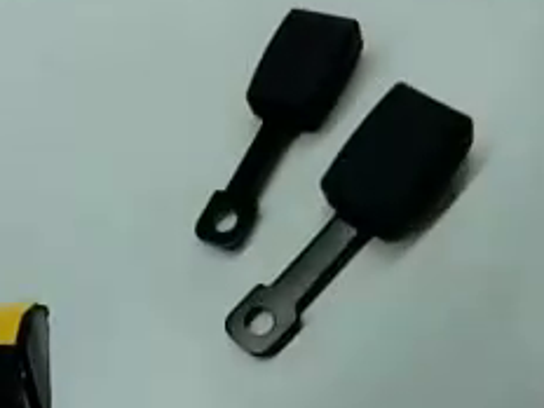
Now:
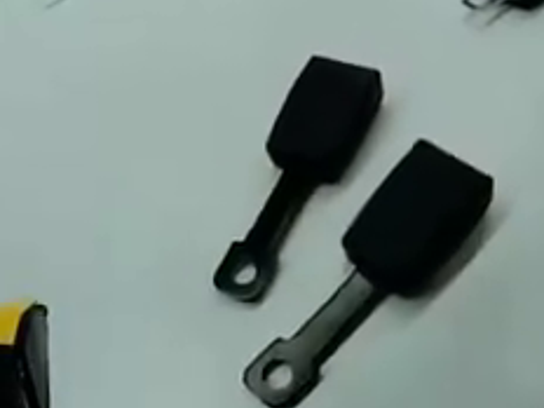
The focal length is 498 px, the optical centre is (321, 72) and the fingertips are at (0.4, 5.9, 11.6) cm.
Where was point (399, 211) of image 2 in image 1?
[380, 155]
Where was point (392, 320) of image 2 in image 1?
[375, 262]
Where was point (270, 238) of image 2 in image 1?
[251, 185]
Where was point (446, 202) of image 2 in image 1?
[426, 144]
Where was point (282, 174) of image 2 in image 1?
[262, 124]
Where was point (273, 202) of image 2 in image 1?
[253, 151]
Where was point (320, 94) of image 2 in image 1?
[299, 45]
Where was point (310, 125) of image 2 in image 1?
[290, 75]
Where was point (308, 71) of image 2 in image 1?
[287, 24]
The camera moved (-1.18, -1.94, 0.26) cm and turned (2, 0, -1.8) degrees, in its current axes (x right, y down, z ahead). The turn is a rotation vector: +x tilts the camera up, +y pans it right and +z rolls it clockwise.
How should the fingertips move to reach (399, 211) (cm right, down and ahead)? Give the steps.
In image 1: (380, 155)
Lens distortion: too large to triangulate
Depth ≈ 23.1 cm
Right of the camera ≈ 3.8 cm
Down from the camera ≈ 6.7 cm
Offset = (right, down, depth) - fingertips = (3.8, 6.7, 23.1) - (0.4, 5.9, 11.6) = (3.4, 0.8, 11.5) cm
Between the fingers? no
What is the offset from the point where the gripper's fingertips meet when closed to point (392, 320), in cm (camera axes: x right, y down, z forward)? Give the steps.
In image 1: (375, 262)
Lens distortion: too large to triangulate
Depth ≈ 22.0 cm
Right of the camera ≈ 3.5 cm
Down from the camera ≈ 12.0 cm
Offset = (right, down, depth) - fingertips = (3.5, 12.0, 22.0) - (0.4, 5.9, 11.6) = (3.1, 6.1, 10.4) cm
Between the fingers? no
